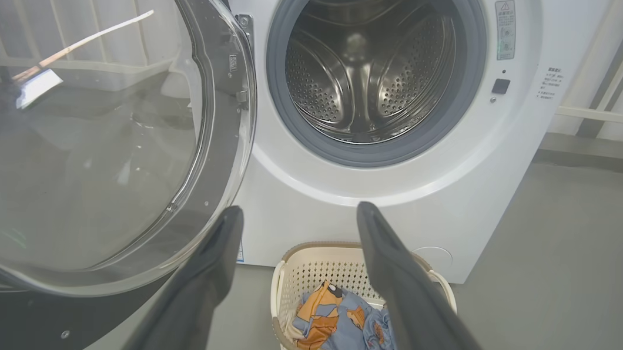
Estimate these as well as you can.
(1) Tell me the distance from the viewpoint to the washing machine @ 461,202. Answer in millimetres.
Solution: About 527 millimeters
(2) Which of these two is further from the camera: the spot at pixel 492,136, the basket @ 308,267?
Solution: The basket @ 308,267
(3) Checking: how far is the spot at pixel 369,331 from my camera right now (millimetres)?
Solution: About 517 millimeters
